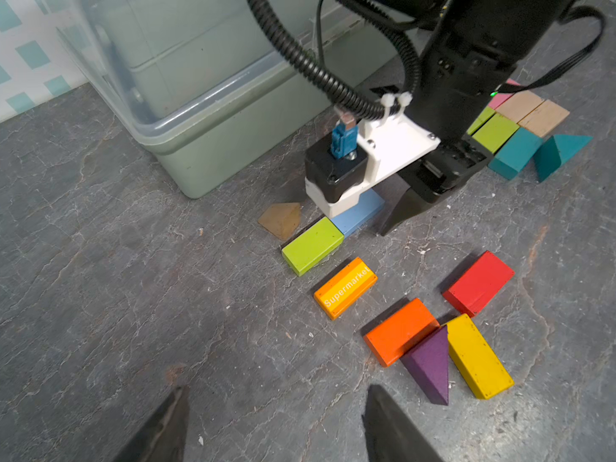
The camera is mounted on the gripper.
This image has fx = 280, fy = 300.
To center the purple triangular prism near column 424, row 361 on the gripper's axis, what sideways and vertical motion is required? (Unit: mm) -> 121 mm right; 94 mm down.
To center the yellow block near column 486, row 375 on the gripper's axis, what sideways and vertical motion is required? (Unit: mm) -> 174 mm right; 106 mm down.
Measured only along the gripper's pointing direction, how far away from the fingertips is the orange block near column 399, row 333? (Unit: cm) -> 12.8 cm.
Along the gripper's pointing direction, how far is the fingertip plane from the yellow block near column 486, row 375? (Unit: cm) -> 10.0 cm.
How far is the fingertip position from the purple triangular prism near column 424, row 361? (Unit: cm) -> 18.4 cm.
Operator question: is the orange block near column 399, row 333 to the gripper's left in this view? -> No.
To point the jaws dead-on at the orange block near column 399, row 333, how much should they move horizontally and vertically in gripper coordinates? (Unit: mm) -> 110 mm right; 90 mm down.
